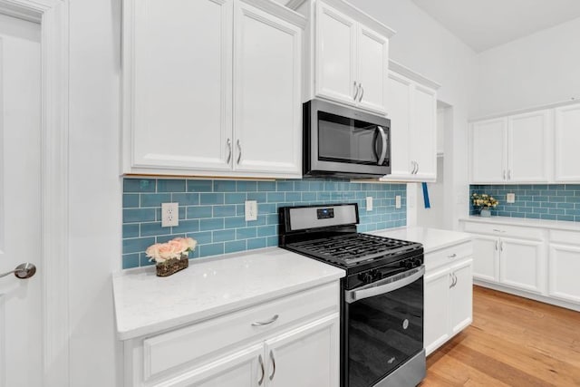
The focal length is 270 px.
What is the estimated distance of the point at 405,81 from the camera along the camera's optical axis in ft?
7.37

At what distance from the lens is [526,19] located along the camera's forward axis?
334 cm

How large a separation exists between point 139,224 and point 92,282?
12.4 inches

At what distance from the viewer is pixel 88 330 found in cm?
125

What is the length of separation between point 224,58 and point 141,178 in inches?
28.1

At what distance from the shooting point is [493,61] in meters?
4.00

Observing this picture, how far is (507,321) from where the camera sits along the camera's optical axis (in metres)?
2.72

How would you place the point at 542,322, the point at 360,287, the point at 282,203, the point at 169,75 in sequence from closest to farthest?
the point at 169,75 → the point at 360,287 → the point at 282,203 → the point at 542,322

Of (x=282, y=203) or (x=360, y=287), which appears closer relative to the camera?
(x=360, y=287)

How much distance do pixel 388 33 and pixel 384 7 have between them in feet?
3.45

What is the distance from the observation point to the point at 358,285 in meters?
1.41

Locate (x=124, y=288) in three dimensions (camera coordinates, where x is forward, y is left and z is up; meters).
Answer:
(1.12, 0.68, -0.39)

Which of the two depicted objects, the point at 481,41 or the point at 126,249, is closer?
the point at 126,249

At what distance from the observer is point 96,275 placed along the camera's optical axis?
126cm

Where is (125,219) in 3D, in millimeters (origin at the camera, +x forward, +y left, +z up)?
(1339, 806, -129)

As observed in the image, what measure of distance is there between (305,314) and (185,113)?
1.05m

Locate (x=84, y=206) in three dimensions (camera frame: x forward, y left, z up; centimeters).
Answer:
(124, 93, -6)

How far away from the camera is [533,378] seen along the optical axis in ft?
6.23

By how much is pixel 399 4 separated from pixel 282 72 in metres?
2.22

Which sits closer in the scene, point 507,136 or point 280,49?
point 280,49

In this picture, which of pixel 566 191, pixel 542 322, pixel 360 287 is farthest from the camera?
pixel 566 191

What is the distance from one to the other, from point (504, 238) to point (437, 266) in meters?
2.07

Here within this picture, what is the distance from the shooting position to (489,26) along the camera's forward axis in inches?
138
